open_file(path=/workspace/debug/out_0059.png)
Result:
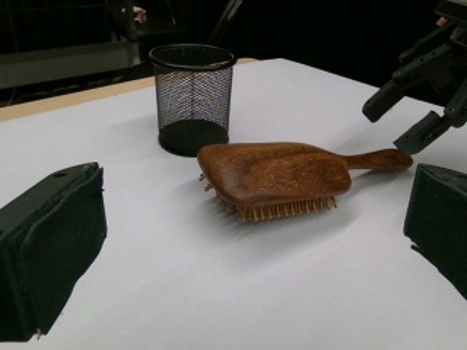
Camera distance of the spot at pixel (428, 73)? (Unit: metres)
0.291 m.
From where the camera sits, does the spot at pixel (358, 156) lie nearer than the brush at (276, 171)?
No.
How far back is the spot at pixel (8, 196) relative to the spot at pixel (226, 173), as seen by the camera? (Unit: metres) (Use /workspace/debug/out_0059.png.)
0.040 m.
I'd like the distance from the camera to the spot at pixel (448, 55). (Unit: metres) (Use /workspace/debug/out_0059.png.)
0.275 m.
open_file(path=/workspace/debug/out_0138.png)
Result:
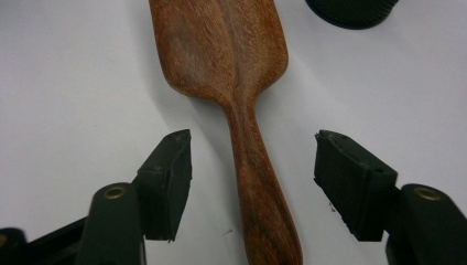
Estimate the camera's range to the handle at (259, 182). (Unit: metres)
0.129 m.
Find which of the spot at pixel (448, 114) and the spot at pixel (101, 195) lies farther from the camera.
The spot at pixel (448, 114).
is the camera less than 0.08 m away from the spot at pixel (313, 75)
No.
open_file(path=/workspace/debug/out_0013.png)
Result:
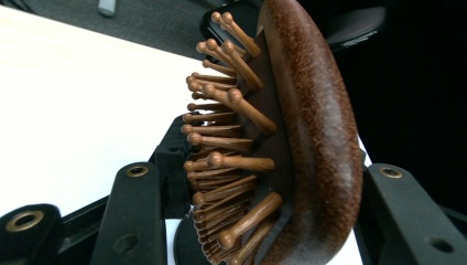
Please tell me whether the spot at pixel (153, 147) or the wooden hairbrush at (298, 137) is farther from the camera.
The spot at pixel (153, 147).
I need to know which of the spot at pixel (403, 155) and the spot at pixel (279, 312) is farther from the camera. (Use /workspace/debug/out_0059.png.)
The spot at pixel (403, 155).
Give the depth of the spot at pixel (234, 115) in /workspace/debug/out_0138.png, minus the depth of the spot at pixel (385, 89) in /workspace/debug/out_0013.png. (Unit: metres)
-1.004 m.
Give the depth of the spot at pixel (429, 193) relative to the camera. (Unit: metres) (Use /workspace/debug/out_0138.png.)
0.063 m.
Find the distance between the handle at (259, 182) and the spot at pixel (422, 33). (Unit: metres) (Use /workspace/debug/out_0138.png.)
0.205 m.
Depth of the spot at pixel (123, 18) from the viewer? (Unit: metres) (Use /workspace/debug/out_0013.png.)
1.204 m.
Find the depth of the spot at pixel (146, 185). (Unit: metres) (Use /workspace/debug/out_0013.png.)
0.070 m.
